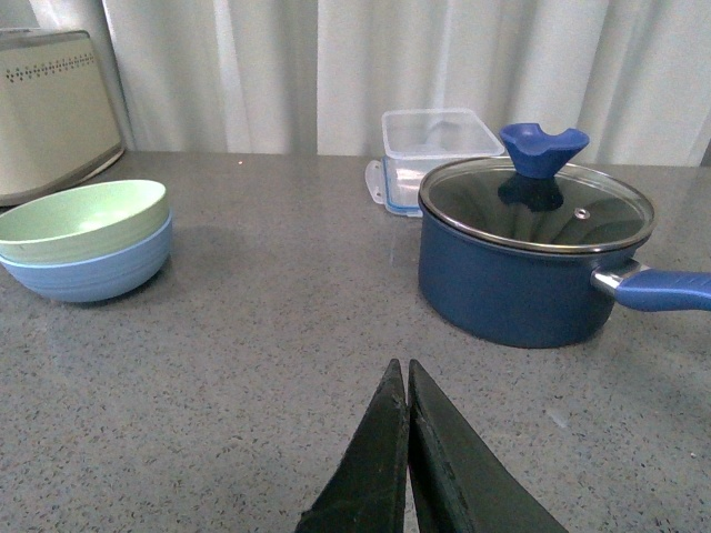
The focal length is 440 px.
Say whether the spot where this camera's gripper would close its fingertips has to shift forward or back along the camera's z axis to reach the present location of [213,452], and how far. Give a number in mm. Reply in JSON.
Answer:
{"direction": "forward", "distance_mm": 151}

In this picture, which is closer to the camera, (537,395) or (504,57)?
(537,395)

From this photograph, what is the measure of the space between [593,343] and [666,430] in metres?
0.079

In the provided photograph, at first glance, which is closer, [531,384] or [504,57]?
[531,384]

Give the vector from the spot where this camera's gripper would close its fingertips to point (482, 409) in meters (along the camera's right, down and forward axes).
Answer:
(0.072, 0.064, 0.176)

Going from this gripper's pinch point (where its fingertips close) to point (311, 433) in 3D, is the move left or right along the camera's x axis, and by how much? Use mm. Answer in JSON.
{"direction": "left", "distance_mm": 34}

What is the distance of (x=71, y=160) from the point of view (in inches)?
23.35

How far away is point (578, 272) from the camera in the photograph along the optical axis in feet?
0.921

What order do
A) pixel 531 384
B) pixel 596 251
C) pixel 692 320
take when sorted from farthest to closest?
pixel 692 320
pixel 531 384
pixel 596 251

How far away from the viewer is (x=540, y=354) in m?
0.320

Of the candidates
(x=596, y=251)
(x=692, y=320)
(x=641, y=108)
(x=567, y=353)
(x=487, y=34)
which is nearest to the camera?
(x=596, y=251)

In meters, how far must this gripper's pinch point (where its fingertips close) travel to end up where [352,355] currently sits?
0.222

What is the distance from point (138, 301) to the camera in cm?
37.7

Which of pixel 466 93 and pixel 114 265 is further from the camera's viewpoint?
pixel 466 93

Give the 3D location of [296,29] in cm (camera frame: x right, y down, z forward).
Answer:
(-8.7, -35.4, 64.1)

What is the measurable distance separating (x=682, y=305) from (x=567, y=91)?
0.491 meters

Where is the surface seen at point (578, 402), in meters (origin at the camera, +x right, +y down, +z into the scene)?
(0.142, 0.084, 0.281)

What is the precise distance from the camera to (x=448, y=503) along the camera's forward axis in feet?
0.214

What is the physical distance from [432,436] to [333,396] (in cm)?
22.0

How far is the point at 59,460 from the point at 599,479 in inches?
11.76

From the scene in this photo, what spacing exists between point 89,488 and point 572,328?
0.315 m

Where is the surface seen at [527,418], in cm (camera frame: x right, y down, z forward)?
(10.5, 9.0, 27.1)

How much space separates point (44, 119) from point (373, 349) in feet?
1.675

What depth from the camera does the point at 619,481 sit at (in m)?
0.235

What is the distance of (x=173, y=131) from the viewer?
2.353 feet

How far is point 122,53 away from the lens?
0.643m

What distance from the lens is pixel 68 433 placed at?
0.263m
